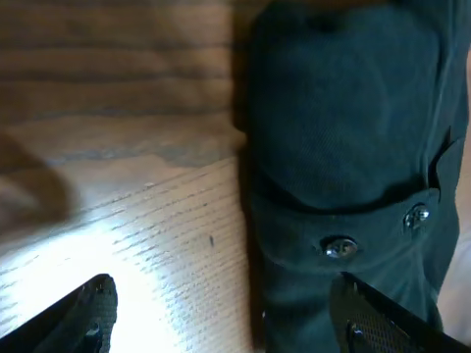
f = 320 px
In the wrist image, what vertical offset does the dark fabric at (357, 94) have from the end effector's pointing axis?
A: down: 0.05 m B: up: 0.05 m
B

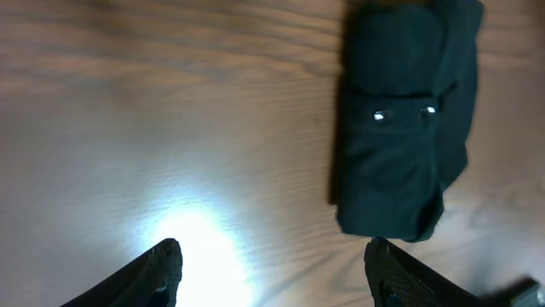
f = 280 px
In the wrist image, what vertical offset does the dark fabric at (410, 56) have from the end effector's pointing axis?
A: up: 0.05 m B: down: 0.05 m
A

